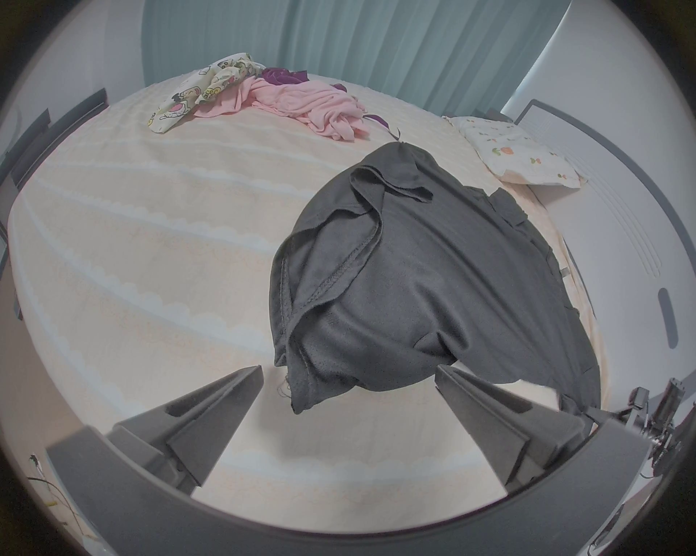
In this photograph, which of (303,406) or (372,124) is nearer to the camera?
(303,406)

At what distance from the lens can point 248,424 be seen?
89mm

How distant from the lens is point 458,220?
0.245m

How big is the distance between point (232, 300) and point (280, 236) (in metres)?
0.069

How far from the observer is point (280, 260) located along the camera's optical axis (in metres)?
0.142

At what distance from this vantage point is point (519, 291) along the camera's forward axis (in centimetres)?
21.8

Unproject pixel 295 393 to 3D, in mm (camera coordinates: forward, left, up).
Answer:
(102, 31, -70)

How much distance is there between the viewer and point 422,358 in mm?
135

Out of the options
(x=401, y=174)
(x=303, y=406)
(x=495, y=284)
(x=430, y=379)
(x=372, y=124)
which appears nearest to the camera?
(x=303, y=406)

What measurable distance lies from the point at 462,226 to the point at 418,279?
146 mm

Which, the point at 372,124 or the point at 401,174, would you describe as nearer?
the point at 401,174

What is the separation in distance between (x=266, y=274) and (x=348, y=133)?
0.285m

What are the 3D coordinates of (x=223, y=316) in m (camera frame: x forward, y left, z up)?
(0.116, 0.086, -0.026)

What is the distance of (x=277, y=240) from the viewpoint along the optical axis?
0.514 ft

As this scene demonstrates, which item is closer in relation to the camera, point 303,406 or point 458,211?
point 303,406

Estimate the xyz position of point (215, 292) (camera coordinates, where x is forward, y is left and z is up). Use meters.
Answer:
(0.121, 0.097, -0.010)

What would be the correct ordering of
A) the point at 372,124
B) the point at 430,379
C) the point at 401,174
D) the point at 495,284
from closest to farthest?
the point at 430,379 < the point at 495,284 < the point at 401,174 < the point at 372,124

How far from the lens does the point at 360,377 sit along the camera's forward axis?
117 millimetres

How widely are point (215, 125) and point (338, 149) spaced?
0.756 ft

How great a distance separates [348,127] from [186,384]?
385 mm

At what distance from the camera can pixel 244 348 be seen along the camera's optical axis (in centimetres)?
11.0

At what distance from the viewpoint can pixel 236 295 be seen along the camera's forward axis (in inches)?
4.92

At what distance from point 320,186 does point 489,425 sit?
240 mm
